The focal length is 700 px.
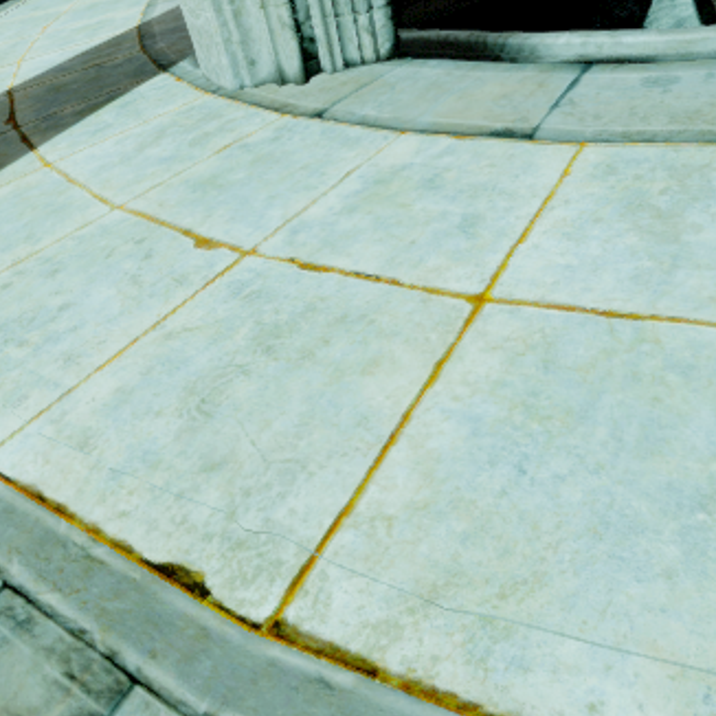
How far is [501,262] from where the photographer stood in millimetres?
2064

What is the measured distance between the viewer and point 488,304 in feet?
6.32

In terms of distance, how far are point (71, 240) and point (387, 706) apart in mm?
2236

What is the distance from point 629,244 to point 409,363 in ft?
2.42

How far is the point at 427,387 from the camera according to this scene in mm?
1716

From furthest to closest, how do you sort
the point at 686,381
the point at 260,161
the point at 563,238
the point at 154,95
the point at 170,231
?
the point at 154,95 > the point at 260,161 > the point at 170,231 > the point at 563,238 > the point at 686,381

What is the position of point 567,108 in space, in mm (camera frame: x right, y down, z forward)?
(794, -945, 2767)

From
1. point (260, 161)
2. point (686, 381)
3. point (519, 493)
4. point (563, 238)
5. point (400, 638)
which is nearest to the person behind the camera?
point (400, 638)

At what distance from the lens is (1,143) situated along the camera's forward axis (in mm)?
3857

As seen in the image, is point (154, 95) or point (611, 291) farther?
point (154, 95)

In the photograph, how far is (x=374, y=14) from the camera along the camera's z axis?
3.52 meters

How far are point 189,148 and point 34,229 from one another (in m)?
0.80

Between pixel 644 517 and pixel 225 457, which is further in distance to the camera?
pixel 225 457

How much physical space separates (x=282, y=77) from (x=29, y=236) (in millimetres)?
1536

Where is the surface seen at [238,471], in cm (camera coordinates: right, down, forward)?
(-28, 27, 161)

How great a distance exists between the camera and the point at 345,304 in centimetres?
205

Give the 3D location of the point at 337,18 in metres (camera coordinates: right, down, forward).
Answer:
(-0.11, -1.65, 3.49)

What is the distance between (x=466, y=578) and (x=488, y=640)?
13 cm

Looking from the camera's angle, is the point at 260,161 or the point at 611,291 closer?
the point at 611,291

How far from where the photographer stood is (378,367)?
1.81 meters

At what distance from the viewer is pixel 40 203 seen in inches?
122

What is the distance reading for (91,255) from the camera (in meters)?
2.60

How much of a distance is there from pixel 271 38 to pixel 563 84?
1446mm
